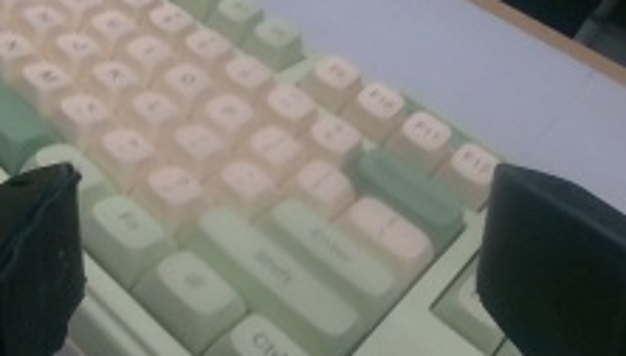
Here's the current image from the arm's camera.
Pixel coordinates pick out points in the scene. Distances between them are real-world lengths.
The estimated distance from the spot at pixel (69, 275) to the spot at pixel (554, 35) is 45.0cm.
Along the camera's viewing axis, the spot at pixel (334, 227) is 17.0cm out.
distance from the spot at pixel (334, 227) to the spot at pixel (212, 334) is roughly 4.9cm
In this image, the depth of the spot at pixel (554, 35) is roughly 46.9cm.
